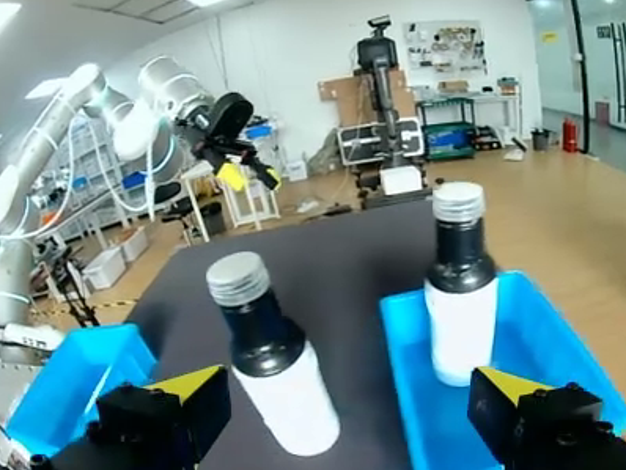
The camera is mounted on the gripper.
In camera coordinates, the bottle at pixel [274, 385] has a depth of 0.2m.
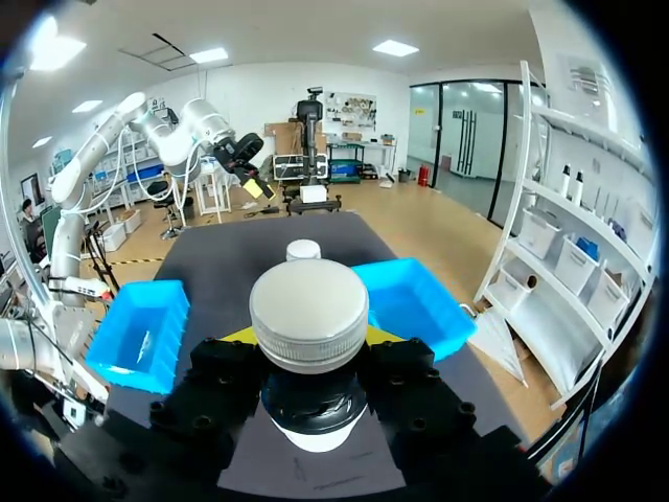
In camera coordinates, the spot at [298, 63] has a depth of 3.2m.
